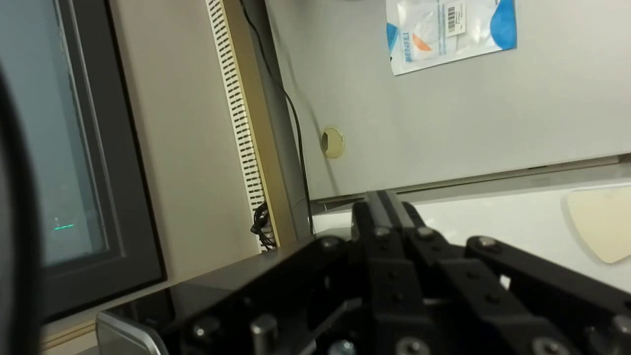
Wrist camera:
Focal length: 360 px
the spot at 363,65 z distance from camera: 71.2 centimetres.
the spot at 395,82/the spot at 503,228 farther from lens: The spot at 395,82.
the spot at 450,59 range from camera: 58.8 centimetres.
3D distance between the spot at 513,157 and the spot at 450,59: 18.6 centimetres.
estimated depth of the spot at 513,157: 54.0 centimetres.
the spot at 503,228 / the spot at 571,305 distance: 36.0 centimetres.
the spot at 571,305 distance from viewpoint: 9.9 centimetres.
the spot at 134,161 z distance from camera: 63.6 centimetres.
